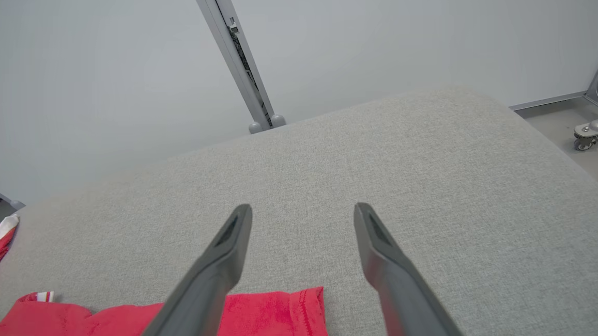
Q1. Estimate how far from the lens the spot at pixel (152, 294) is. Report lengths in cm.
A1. 27.3 cm

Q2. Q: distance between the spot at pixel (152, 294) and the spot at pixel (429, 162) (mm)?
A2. 361 mm

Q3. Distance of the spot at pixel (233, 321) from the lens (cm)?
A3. 22.3 cm

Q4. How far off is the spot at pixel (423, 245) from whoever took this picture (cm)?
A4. 24.0 cm

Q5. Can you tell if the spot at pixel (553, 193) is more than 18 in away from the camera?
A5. No

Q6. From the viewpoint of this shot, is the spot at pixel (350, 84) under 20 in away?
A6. No

